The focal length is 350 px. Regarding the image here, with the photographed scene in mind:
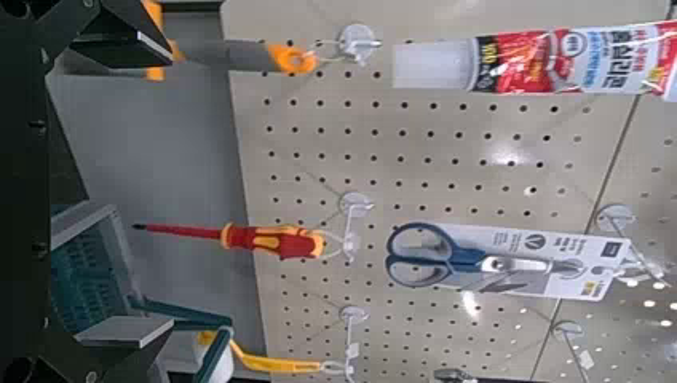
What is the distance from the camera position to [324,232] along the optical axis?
0.42 metres

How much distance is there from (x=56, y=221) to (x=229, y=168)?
188 millimetres

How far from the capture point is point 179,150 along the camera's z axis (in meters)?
0.45

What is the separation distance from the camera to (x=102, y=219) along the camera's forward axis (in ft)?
1.17

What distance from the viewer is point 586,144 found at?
347mm

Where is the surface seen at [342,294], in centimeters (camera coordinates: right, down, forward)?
(0.2, 13.5, 47.2)

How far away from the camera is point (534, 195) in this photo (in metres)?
0.38

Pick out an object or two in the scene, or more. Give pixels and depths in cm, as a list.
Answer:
- red glue tube [551, 64]: 23.1 cm

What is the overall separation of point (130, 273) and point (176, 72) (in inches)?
9.32

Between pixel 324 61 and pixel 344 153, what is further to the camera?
pixel 344 153

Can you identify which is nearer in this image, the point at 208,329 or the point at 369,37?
the point at 369,37

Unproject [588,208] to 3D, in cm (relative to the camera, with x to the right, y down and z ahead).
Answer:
(27.1, 1.4, 37.6)

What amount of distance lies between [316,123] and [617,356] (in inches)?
19.91

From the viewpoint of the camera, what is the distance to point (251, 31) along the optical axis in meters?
0.34

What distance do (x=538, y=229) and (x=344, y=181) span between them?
0.23 metres

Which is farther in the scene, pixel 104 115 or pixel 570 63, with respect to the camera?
pixel 104 115

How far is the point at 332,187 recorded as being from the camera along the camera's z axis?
15.84 inches

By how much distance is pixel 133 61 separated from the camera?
12.0 cm
